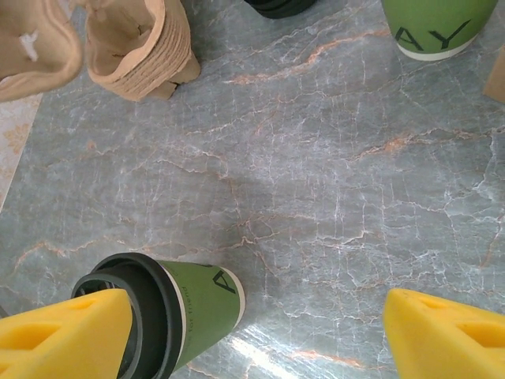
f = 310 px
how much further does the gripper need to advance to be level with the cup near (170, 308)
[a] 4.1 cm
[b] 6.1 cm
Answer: b
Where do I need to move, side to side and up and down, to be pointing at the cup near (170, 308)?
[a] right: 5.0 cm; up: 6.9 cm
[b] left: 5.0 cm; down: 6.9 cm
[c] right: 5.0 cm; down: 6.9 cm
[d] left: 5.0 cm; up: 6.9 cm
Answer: b
